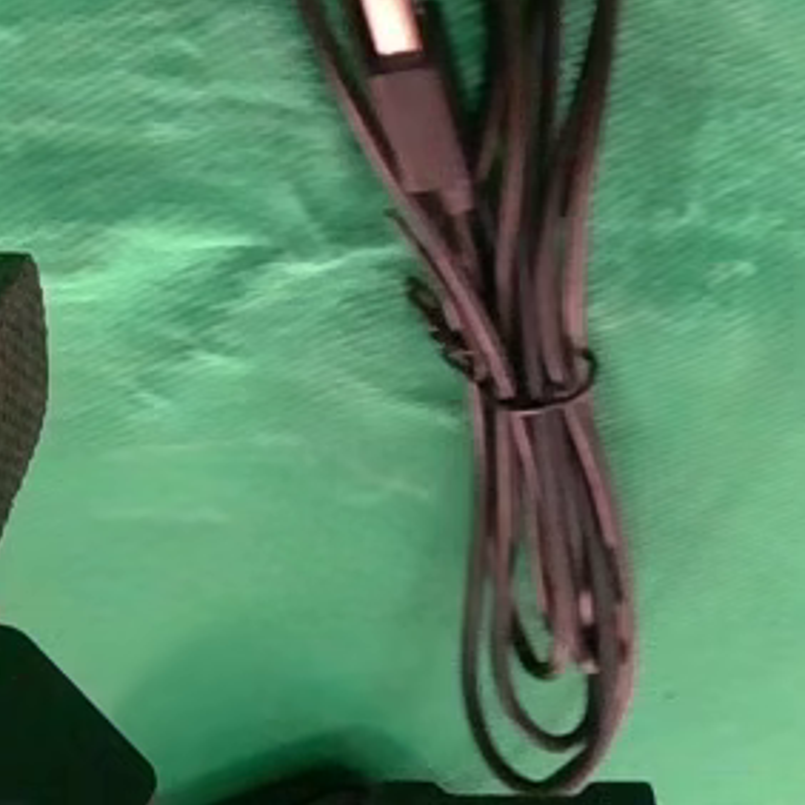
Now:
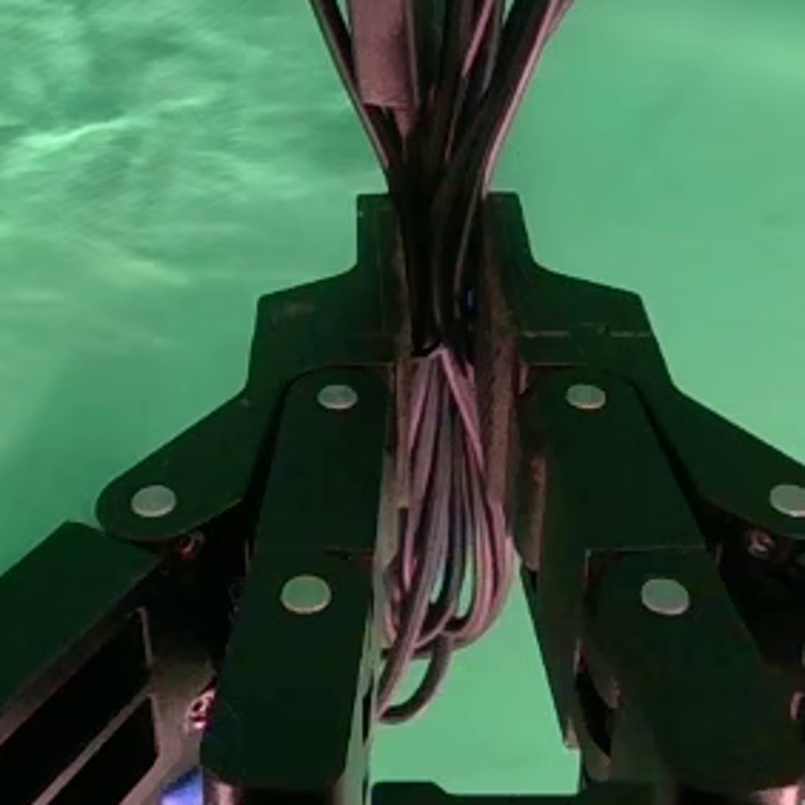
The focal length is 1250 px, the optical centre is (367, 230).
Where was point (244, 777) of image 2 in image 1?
on the gripper
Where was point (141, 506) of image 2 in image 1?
on the gripper
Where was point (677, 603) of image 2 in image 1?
on the gripper
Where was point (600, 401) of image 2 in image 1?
on the gripper
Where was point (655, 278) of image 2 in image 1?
out of view
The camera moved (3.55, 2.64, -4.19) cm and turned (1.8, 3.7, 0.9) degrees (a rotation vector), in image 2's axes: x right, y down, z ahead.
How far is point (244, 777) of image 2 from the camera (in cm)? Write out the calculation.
Match in image 1: it moves with the camera, so can't triangulate
Depth ≈ 7.3 cm
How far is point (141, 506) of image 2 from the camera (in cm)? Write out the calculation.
Match in image 1: it moves with the camera, so can't triangulate
Depth ≈ 10.2 cm
